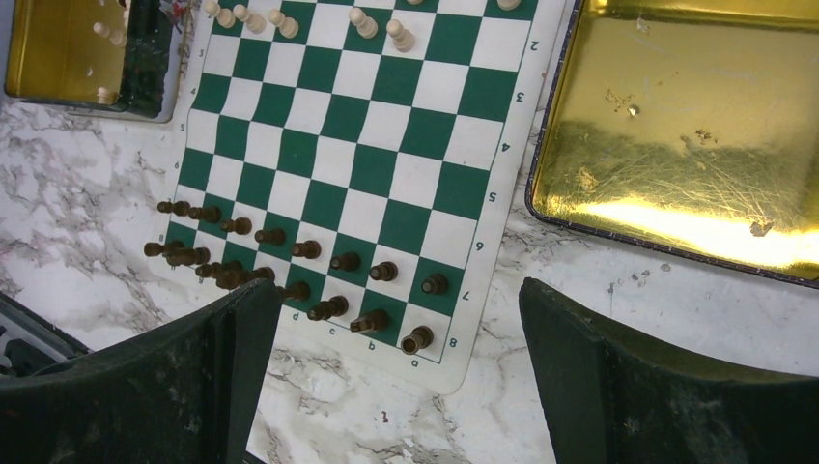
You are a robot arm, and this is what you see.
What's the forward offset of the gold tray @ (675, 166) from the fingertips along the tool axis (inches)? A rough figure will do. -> approximately 5 inches
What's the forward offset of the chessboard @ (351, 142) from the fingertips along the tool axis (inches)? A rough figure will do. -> approximately 8 inches
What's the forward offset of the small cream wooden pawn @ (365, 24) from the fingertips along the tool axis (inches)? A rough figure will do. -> approximately 10 inches
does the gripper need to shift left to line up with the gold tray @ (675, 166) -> no
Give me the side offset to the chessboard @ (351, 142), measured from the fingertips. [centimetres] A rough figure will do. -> left: 4 centimetres
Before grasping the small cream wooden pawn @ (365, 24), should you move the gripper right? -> no
